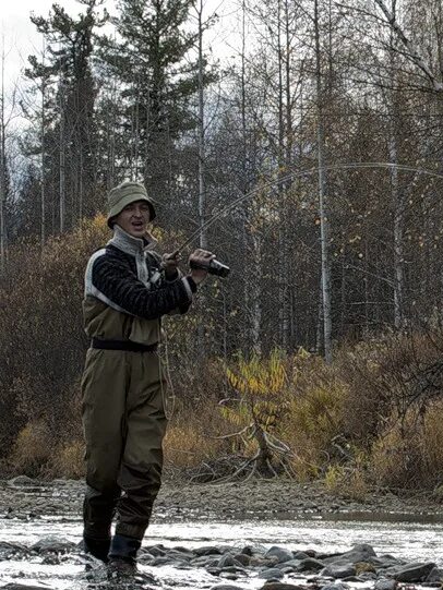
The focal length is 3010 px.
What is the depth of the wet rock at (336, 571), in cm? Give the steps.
Endpoints: (321, 572), (356, 572)
Real size ≈ 19.4 cm
Apparent size = 356 − 321 = 35 px
Distance from the camera = focal length × real size / apparent size = 3010 × 19.4 / 35 = 1668.4 cm
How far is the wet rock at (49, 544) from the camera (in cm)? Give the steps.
Endpoints: (32, 545), (73, 545)
Real size ≈ 25.4 cm
Apparent size = 73 − 32 = 41 px
Distance from the camera = focal length × real size / apparent size = 3010 × 25.4 / 41 = 1864.7 cm
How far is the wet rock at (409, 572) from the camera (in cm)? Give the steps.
Endpoints: (388, 575), (432, 571)
Real size ≈ 24.3 cm
Apparent size = √((432 − 388)² + (575 − 571)²) = 44 px
Distance from the camera = focal length × real size / apparent size = 3010 × 24.3 / 44 = 1662.3 cm
